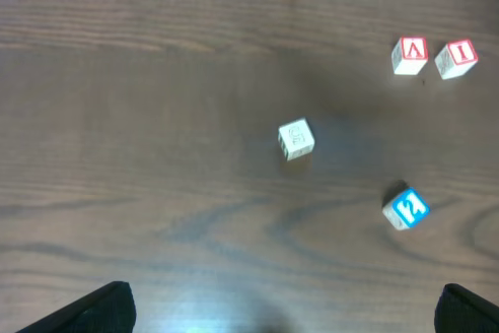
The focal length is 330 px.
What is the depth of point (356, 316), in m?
0.337
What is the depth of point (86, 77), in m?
0.382
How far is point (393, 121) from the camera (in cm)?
38.5
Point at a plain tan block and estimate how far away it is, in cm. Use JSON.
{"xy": [296, 139], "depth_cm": 34.3}
